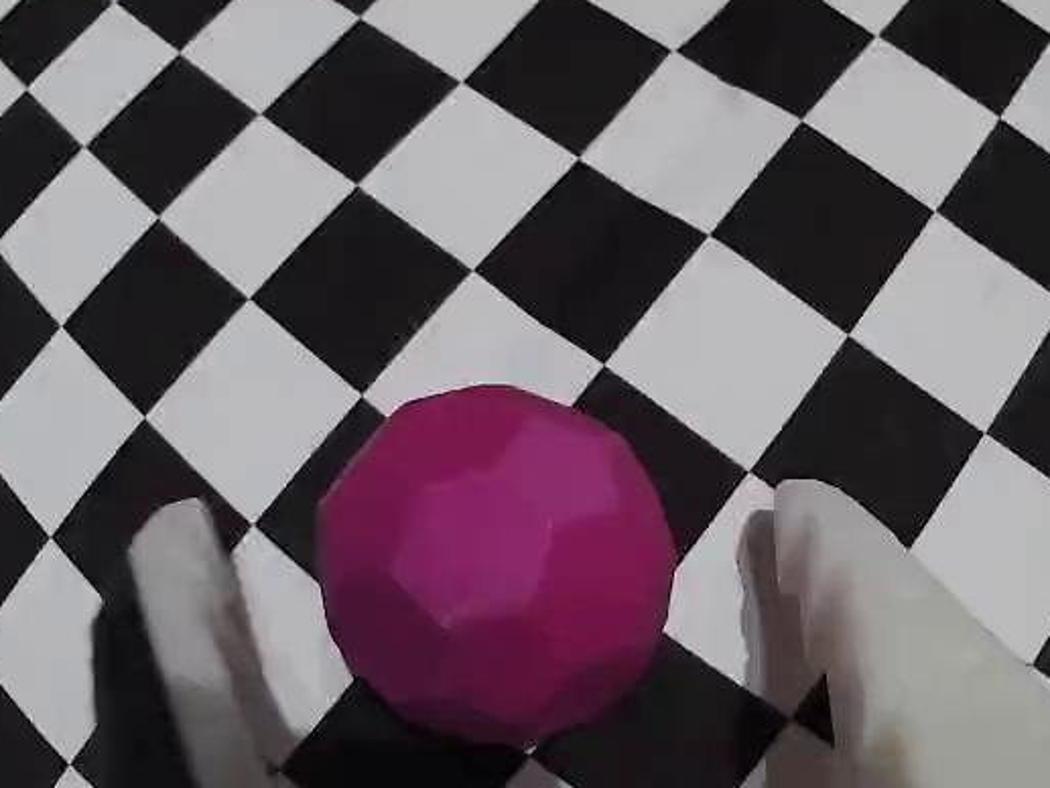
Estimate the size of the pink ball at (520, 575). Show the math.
Physical size ~ 3.2 cm
Opposite edges: (321, 505), (662, 625)
Apparent size = sqrt((662 - 321)**2 + (625 - 505)**2) = 361 px
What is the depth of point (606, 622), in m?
0.09
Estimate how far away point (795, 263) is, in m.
0.13
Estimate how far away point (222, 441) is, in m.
0.12
